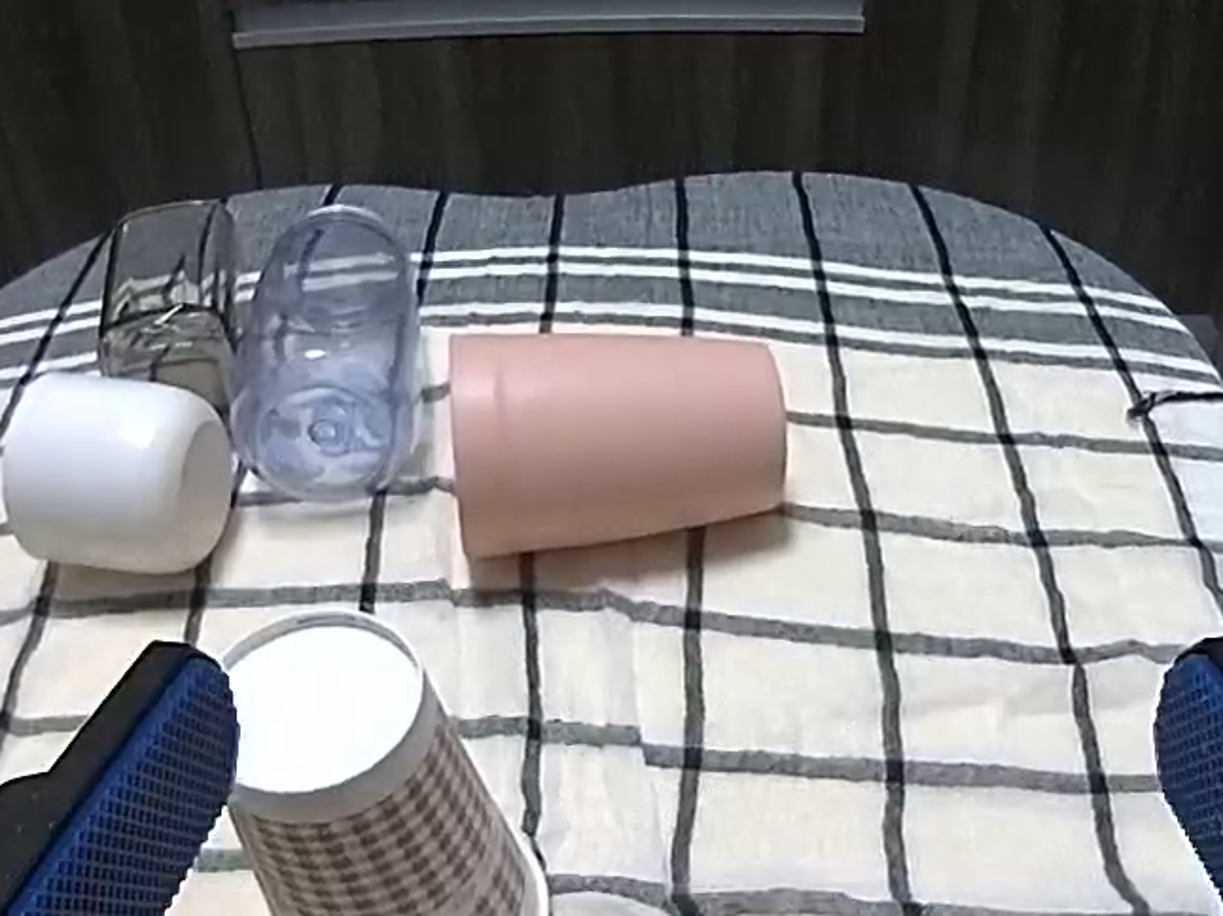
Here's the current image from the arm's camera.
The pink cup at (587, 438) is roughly 6.5 cm across.
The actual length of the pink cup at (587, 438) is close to 10.4 cm.
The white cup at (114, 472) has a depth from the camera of 34.0 cm.
